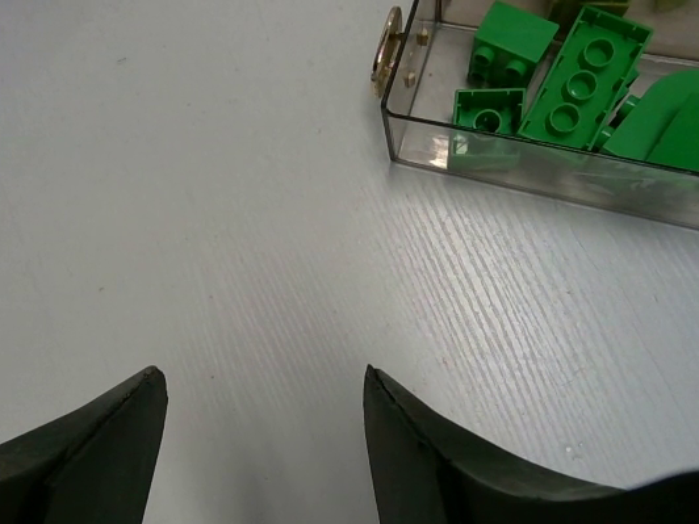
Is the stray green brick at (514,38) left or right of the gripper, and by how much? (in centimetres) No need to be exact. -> The arm's lateral step to align the jaws with the stray green brick at (514,38) is 11 cm right.
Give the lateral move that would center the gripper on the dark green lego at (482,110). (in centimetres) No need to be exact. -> The lateral offset of the dark green lego at (482,110) from the gripper fingertips is 10 cm right.
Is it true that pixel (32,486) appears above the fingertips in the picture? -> No.
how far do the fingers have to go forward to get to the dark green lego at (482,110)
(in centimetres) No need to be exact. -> In the pointing direction, the distance still to close between the jaws and the dark green lego at (482,110) is 15 cm.
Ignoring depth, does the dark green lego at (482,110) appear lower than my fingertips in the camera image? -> No.
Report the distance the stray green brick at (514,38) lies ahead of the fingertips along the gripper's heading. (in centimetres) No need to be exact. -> The axial distance from the jaws to the stray green brick at (514,38) is 17 cm.
